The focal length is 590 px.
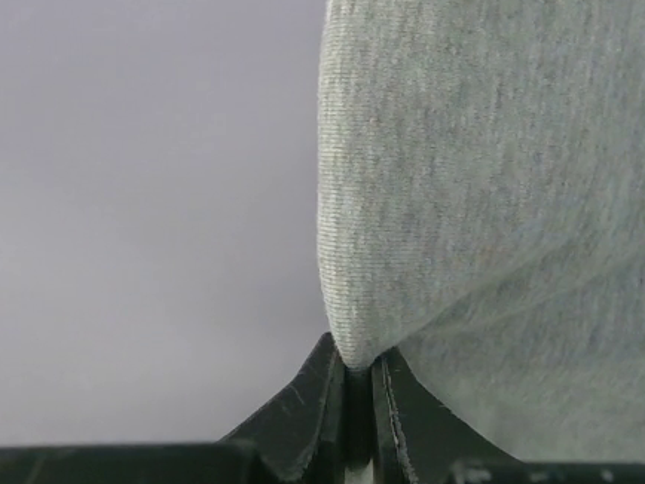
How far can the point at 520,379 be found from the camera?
0.183 m

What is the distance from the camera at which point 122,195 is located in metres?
0.407

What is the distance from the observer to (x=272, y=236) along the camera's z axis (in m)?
0.462

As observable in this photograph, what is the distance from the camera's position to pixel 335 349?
0.129 m

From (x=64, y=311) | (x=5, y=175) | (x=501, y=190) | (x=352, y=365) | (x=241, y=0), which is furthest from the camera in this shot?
(x=64, y=311)

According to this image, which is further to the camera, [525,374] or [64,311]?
[64,311]

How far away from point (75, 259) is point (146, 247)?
0.049 metres

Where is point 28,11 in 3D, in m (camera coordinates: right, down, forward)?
(-0.155, -0.122, 0.328)

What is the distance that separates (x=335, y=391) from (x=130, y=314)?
398 mm

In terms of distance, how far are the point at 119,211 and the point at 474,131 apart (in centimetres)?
30.7

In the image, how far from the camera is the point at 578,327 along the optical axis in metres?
0.182

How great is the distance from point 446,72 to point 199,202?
28.7cm

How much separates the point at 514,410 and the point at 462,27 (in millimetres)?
119

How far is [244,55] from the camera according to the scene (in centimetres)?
37.0

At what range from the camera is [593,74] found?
0.547 feet

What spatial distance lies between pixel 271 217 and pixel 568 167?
0.304 meters

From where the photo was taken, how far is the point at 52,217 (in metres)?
0.403

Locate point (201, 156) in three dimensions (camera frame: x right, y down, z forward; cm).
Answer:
(-8.1, -5.7, 40.4)

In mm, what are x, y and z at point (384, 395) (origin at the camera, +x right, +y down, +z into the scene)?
(11, 27, 101)

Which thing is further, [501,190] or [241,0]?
[241,0]

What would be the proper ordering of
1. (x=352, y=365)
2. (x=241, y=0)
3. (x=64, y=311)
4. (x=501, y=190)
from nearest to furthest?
(x=352, y=365) < (x=501, y=190) < (x=241, y=0) < (x=64, y=311)

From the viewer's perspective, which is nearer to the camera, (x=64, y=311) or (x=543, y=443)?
(x=543, y=443)

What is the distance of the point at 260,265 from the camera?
0.476 metres
